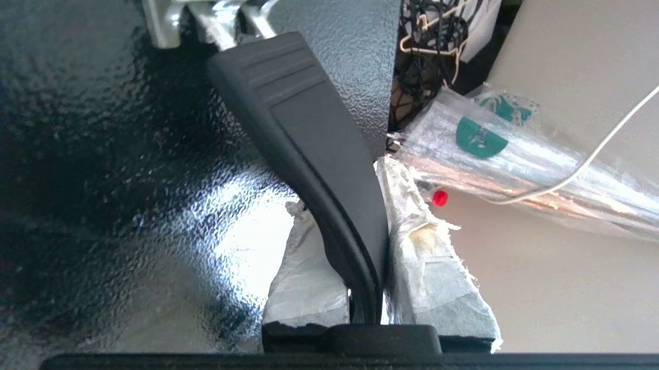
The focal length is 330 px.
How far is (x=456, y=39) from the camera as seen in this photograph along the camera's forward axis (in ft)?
2.525

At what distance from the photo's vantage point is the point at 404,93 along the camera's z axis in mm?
760

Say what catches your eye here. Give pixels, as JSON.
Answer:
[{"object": "pebbled black case", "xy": [103, 154]}]
